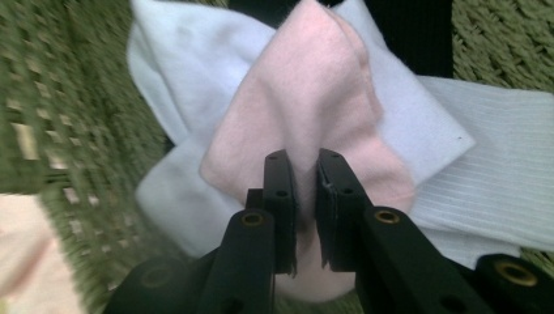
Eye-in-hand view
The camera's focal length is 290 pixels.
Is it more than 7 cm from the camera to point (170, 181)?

yep

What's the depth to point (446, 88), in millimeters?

135 mm

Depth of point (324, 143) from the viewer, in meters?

0.097 m

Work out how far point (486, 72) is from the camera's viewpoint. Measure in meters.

0.142 m

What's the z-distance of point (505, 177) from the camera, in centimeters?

12.0 cm

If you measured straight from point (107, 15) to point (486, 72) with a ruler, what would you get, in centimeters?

22.4 cm

